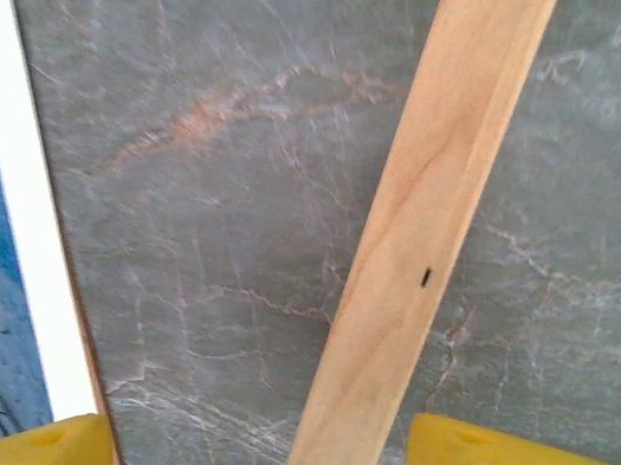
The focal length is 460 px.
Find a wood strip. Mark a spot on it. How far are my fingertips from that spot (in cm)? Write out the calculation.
Where the fingertips would meet: pixel (259, 436), depth ≈ 9.3 cm
Wood strip: pixel (487, 26), depth ≈ 8.7 cm
Ahead = object depth - fingertip depth = 8.7 - 9.3 = -0.6 cm
Right of the fingertips ≈ 4.3 cm
Down from the fingertips ≈ -8.0 cm
Straight-line distance = √(ahead² + right² + down²) = √((-0.6)² + 4.3² + (-8.0)²) = 9.1 cm
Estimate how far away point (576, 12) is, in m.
0.09
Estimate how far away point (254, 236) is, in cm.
12.2
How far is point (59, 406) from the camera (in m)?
0.15
